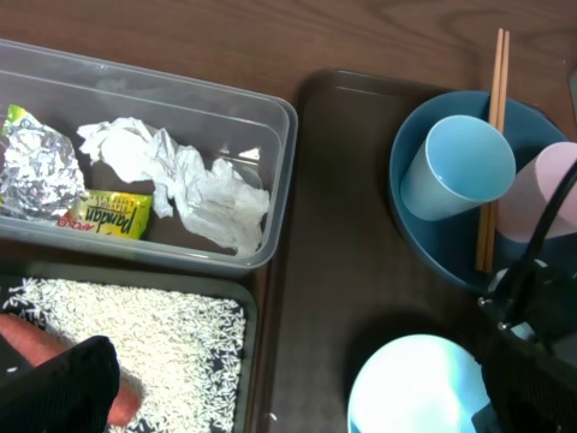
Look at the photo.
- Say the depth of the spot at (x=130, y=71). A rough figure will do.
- Around 29 cm.
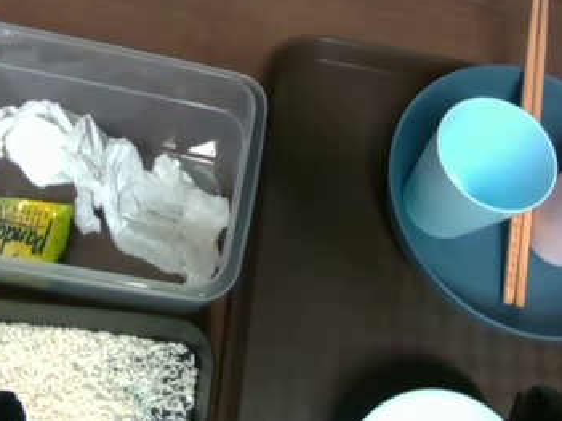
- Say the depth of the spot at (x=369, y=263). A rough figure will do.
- Around 37 cm.
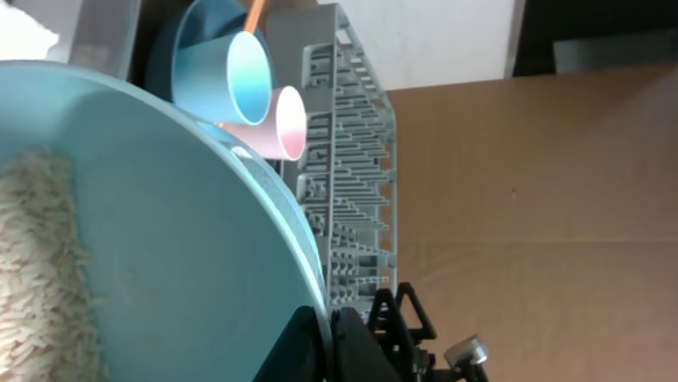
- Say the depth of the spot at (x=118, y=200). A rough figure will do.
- Around 12 cm.
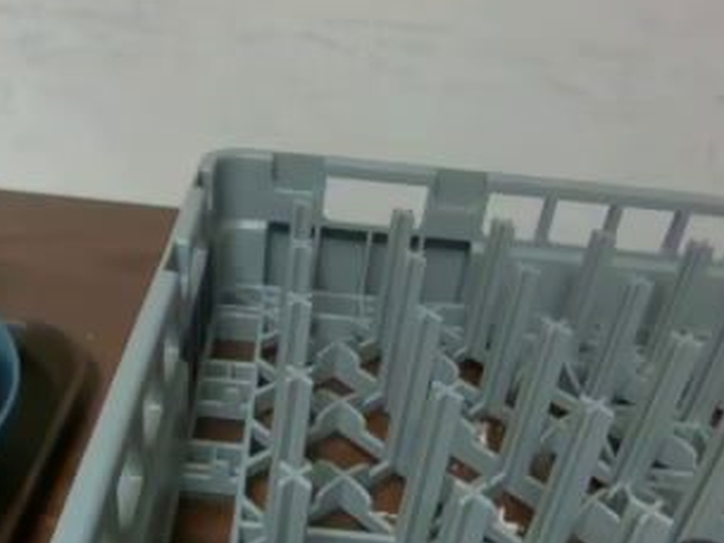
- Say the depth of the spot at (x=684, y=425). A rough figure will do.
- Around 41 cm.
